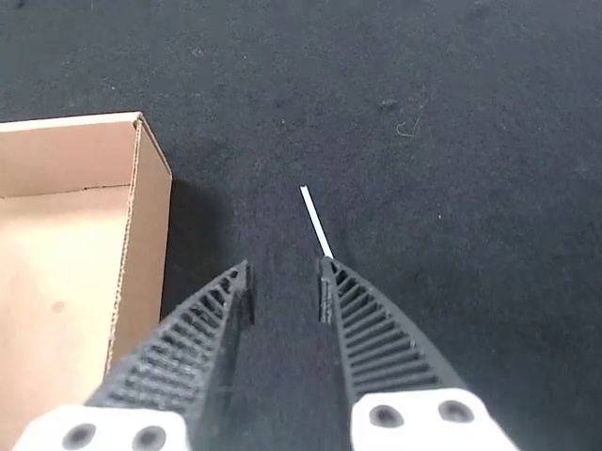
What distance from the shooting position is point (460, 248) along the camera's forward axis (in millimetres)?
216

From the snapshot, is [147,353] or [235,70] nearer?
[147,353]

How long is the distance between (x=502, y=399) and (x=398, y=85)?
7.51 inches

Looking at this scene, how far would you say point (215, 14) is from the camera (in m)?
0.325

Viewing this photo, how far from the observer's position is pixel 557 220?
22.1 cm

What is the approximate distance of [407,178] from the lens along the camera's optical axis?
24.0 cm

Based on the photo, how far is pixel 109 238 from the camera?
9.11 inches

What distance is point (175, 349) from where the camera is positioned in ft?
0.315

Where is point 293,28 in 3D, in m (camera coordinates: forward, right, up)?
(0.312, -0.001, 0.140)

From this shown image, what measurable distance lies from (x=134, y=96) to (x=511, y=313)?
0.850 ft

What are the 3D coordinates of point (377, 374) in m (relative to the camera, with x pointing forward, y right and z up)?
(0.089, 0.017, -0.032)

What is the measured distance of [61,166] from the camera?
225 mm

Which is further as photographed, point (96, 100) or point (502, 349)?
point (96, 100)

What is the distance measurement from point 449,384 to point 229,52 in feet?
0.909

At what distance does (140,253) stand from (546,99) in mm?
251

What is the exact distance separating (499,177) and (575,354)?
97 mm

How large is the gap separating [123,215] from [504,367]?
205 millimetres

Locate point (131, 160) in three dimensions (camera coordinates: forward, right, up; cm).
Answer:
(22.4, -8.6, 3.2)

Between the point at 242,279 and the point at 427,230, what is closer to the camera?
the point at 242,279

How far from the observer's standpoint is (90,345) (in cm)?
20.3

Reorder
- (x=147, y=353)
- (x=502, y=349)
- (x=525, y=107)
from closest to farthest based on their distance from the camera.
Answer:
(x=147, y=353) < (x=502, y=349) < (x=525, y=107)

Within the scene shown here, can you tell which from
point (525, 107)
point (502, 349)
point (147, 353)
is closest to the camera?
point (147, 353)

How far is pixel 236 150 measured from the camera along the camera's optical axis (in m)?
0.258
